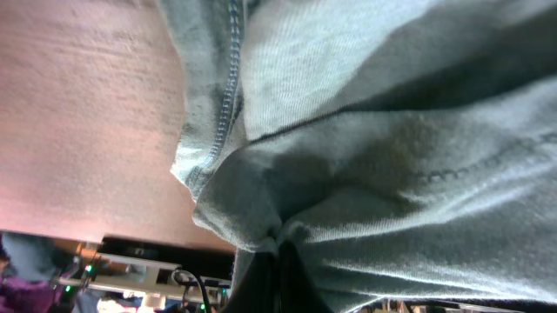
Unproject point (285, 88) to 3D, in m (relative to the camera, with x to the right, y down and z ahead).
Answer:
(0.002, -0.020, 0.082)

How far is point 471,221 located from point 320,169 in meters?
0.064

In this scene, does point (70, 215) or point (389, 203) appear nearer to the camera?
point (389, 203)

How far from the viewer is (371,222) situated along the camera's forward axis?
0.104 meters

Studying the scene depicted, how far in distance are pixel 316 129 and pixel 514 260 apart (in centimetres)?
9.6

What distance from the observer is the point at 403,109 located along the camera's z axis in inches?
3.46

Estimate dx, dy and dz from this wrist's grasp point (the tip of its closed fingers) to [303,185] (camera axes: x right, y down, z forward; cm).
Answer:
(1.0, -2.3, 1.3)

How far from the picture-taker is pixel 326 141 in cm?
9.8

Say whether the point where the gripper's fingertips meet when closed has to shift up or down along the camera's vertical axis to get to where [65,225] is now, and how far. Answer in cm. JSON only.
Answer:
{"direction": "down", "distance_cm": 4.1}

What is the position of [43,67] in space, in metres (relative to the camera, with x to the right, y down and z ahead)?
(-0.076, -0.029, 0.091)

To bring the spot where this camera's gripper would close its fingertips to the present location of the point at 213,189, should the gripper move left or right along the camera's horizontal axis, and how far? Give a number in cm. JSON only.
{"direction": "left", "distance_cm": 2.2}

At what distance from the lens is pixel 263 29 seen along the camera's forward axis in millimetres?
68

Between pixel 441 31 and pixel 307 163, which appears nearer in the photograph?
pixel 441 31

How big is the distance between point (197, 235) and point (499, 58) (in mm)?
261

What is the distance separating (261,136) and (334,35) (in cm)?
4.3

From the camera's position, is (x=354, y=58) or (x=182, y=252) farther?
(x=182, y=252)

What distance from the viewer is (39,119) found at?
0.393 ft

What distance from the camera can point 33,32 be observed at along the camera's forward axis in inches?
3.10

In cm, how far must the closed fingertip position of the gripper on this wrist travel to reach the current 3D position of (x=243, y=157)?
3.6

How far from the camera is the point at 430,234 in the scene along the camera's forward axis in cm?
11.1

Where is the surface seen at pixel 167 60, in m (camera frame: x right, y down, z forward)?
(-0.032, -0.028, 0.082)

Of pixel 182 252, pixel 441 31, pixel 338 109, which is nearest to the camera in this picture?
pixel 441 31

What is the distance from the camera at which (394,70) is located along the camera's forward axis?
0.258 feet

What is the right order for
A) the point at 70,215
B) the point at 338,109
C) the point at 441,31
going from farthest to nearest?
the point at 70,215 > the point at 338,109 > the point at 441,31

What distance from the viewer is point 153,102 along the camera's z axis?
0.328 ft

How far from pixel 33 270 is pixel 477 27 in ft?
4.364

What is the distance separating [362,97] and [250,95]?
3.4cm
